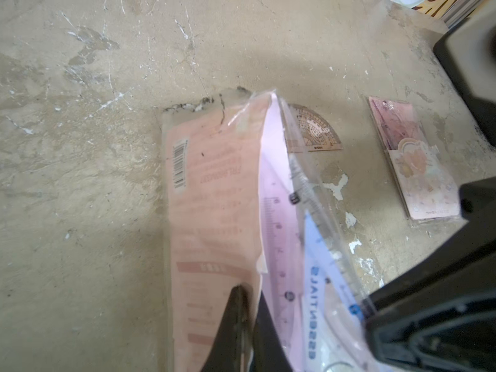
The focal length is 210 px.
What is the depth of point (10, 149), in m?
0.130
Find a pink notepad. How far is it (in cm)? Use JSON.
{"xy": [429, 189], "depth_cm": 24.9}
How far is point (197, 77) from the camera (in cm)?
20.4
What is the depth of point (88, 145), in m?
0.147
